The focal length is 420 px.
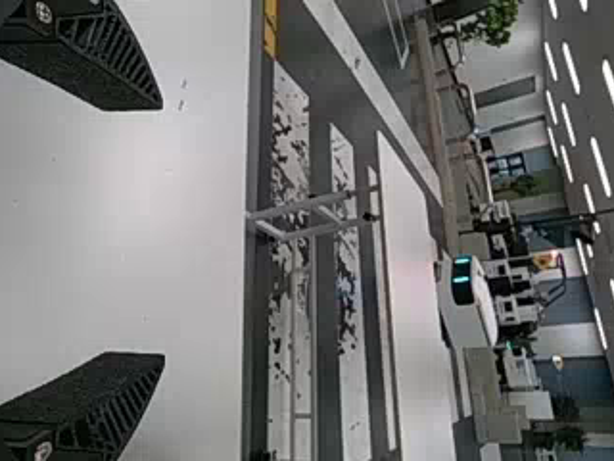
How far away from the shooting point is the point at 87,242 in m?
0.40

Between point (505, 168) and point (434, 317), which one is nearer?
point (434, 317)

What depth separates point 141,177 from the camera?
472 millimetres

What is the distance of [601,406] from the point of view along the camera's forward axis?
401.46 inches

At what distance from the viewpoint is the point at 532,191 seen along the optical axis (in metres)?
9.77

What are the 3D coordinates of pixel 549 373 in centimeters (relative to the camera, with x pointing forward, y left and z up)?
(1060.1, -629.6, -371.5)

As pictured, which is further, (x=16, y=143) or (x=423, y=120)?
(x=423, y=120)

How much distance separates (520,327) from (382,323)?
694.8 cm

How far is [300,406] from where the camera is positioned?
1.99m

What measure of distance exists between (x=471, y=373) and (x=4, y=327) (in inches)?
254.59

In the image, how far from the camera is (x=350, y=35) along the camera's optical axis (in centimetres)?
379.7

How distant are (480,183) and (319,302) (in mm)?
6809

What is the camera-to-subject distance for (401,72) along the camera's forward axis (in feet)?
18.40

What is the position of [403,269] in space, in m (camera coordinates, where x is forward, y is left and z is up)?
(1.342, -0.313, -0.127)

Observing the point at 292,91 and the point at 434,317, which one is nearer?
the point at 434,317

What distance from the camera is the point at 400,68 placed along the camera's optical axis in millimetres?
5487

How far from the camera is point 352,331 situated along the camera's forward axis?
268.1cm

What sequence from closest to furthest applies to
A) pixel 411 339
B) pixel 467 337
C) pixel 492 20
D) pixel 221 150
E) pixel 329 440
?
pixel 221 150
pixel 411 339
pixel 329 440
pixel 467 337
pixel 492 20

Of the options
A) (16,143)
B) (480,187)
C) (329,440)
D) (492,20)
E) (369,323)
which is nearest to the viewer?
(16,143)

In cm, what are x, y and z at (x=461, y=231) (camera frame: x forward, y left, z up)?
(687.0, -257.0, -1.6)

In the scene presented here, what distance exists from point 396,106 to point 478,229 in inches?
134.17

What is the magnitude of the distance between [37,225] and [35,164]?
5.6cm

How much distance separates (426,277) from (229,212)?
3.798 feet
